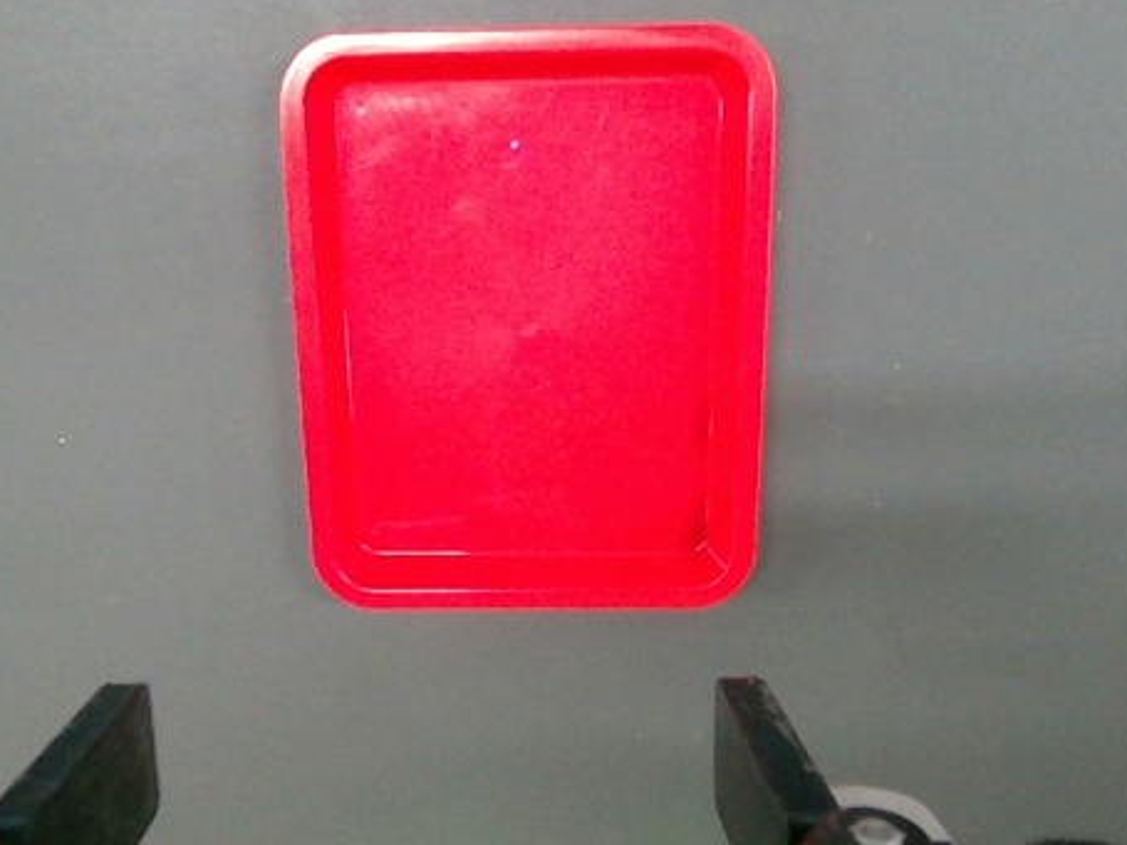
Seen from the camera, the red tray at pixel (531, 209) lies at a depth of 55.0 cm.
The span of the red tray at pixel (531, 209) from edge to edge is 26.4 cm.
